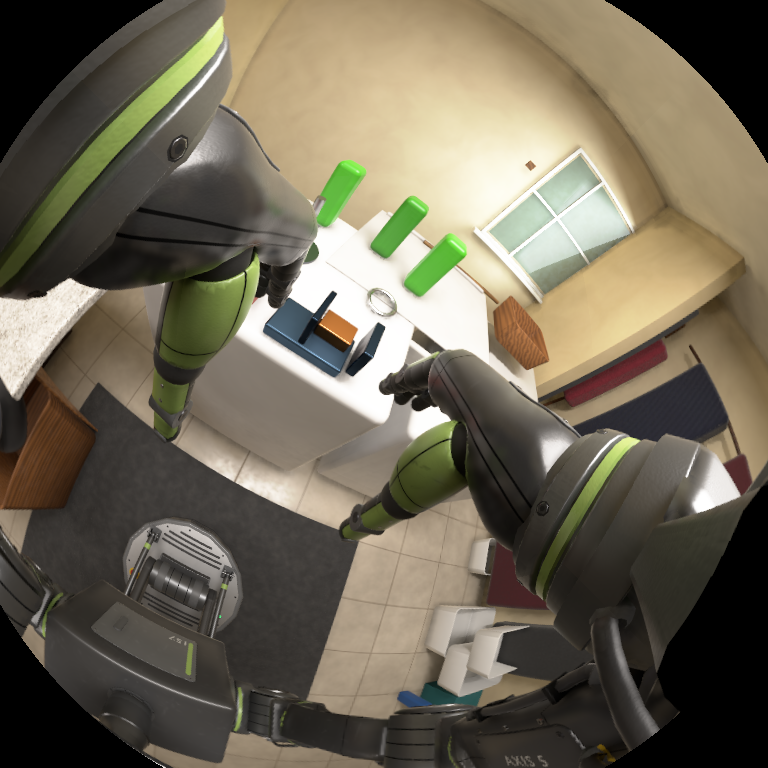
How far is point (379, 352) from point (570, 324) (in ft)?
5.506

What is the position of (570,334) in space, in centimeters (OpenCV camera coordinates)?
(133.3, -35.4, 156.3)

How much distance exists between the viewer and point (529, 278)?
1961mm

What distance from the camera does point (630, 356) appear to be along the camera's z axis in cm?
130.3

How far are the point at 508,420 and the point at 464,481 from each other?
0.031 metres

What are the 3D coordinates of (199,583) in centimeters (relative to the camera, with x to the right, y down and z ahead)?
(-65.9, 71.3, 59.9)

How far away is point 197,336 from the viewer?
0.211ft

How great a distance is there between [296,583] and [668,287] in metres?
2.733

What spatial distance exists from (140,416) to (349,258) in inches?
49.97

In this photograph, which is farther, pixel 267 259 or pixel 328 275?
pixel 328 275

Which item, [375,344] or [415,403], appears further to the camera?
[375,344]

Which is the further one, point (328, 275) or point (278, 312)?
point (328, 275)

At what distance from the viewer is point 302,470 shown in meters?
1.369

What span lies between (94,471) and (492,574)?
2531 mm

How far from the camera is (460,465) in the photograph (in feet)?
0.304

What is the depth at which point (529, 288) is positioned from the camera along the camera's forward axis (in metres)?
1.945

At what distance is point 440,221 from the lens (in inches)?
72.04

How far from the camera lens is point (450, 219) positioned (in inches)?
70.61

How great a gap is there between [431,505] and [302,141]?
2531 mm

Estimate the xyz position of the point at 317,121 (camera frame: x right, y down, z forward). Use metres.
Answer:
(-0.518, -2.046, 1.312)

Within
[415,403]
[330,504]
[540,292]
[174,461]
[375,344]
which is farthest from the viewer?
[540,292]

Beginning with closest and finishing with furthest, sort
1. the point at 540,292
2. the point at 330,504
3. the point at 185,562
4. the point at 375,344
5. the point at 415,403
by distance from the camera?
the point at 415,403
the point at 375,344
the point at 185,562
the point at 330,504
the point at 540,292

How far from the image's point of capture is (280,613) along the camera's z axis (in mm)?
913
